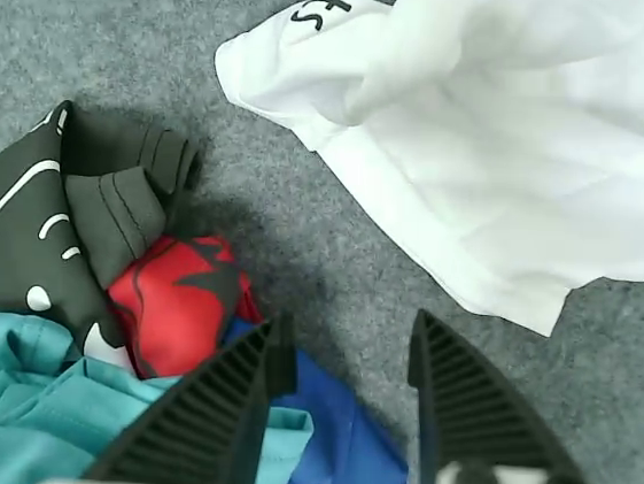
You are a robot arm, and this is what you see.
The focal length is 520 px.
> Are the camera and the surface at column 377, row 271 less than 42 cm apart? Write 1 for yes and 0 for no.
1
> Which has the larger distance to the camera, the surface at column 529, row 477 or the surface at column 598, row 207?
the surface at column 598, row 207
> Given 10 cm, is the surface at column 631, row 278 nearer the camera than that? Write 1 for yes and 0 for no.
0
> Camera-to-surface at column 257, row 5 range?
approx. 23.5 cm
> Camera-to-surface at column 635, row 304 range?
approx. 24.0 cm
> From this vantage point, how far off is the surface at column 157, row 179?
approx. 21.4 cm
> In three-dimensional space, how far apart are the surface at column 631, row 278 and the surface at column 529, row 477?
approx. 19.6 cm
